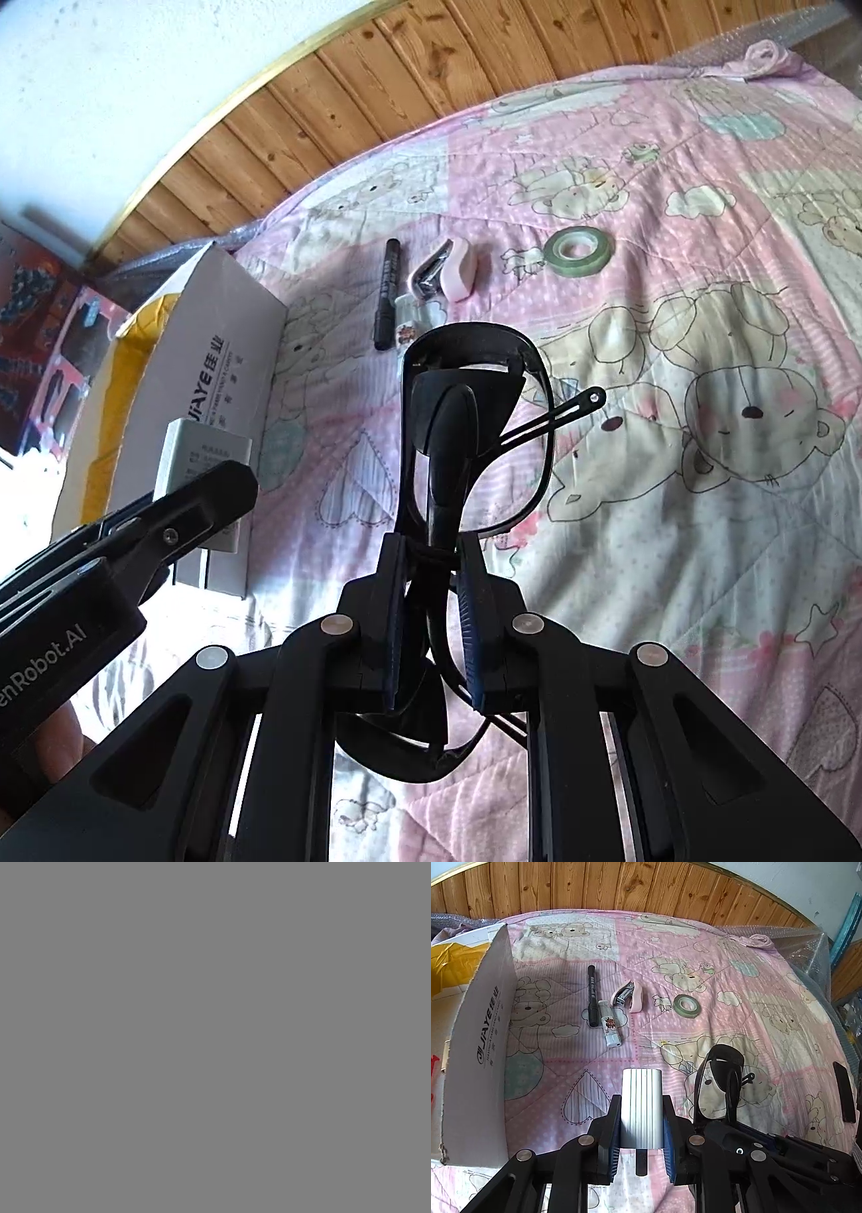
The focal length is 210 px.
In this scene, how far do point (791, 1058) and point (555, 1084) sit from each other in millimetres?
426

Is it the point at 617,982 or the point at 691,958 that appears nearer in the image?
the point at 617,982

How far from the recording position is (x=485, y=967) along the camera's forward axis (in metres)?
0.16

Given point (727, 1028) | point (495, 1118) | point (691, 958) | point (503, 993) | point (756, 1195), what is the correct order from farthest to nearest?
point (691, 958) > point (727, 1028) > point (503, 993) > point (495, 1118) > point (756, 1195)

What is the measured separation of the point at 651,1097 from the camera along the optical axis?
0.10m

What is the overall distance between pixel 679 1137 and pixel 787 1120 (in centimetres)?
29.9

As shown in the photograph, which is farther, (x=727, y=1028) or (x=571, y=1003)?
(x=727, y=1028)

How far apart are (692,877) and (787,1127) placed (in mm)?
638

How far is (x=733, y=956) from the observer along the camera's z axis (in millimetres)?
528

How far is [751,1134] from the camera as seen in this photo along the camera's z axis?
132 mm

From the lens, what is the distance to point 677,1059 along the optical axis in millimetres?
282

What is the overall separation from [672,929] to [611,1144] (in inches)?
23.19

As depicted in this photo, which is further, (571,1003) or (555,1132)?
(571,1003)

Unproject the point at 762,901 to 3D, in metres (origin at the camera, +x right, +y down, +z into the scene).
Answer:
(0.403, -0.473, 0.506)

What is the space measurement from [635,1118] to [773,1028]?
40.5 cm

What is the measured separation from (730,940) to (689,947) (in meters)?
0.23

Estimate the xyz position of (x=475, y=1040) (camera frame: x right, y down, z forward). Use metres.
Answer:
(-0.158, 0.000, 0.141)

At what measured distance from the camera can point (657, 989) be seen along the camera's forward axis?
0.36m

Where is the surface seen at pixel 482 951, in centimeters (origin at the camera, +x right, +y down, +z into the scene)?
(-25.7, -14.1, 22.7)

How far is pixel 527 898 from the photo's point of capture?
397 millimetres

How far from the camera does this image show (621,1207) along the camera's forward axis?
0.521 ft

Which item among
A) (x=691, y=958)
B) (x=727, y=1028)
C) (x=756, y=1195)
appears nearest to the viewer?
(x=756, y=1195)

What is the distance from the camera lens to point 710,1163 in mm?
62
